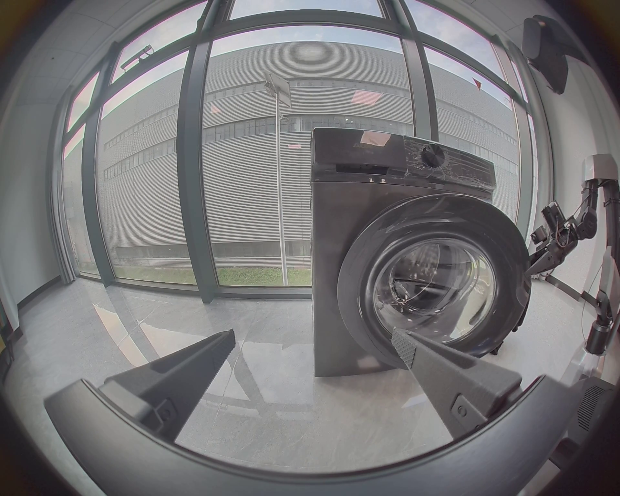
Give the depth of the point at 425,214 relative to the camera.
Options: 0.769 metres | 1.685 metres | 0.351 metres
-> 0.351 metres
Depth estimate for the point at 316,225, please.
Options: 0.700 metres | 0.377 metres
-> 0.377 metres
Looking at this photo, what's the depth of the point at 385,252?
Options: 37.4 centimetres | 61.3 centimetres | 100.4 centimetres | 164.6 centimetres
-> 37.4 centimetres
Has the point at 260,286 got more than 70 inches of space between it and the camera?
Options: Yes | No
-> No
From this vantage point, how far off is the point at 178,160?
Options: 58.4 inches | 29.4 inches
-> 29.4 inches
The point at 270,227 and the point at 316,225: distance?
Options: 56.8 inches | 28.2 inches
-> 28.2 inches
